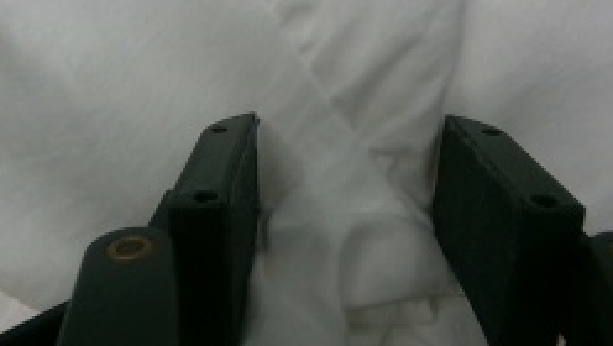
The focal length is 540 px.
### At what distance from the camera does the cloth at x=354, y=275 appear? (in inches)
4.5 in

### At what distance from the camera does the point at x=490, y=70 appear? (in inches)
5.1 in

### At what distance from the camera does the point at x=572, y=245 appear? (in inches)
3.0 in

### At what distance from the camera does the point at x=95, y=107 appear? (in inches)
5.5 in

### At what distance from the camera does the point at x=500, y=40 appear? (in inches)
5.3 in

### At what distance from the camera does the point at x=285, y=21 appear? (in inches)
5.2 in

